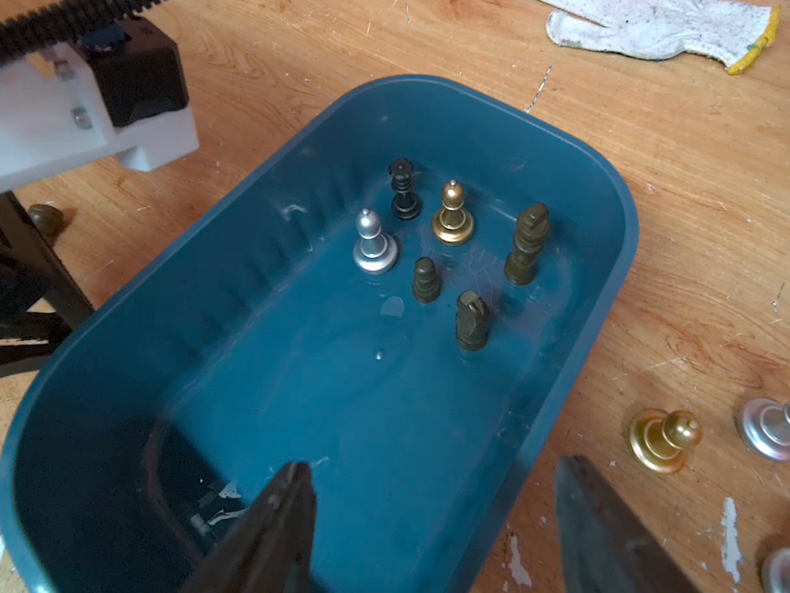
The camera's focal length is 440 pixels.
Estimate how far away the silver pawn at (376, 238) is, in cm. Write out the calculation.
Real size ≈ 3.2 cm
Opposite edges: (374, 273), (378, 218)
Size in pixels = √((378 - 374)² + (273 - 218)²) = 55 px
Distance from the camera = focal length · real size / size in pixels = 440 · 3.2 / 55 = 25.6 cm
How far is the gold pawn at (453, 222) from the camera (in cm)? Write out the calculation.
Real size ≈ 3.2 cm
Opposite edges: (447, 244), (464, 192)
Size in pixels = √((464 - 447)² + (244 - 192)²) = 55 px
Distance from the camera = focal length · real size / size in pixels = 440 · 3.2 / 55 = 25.6 cm
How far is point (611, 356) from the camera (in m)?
0.226
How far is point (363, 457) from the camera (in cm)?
20.3
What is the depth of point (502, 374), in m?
0.221
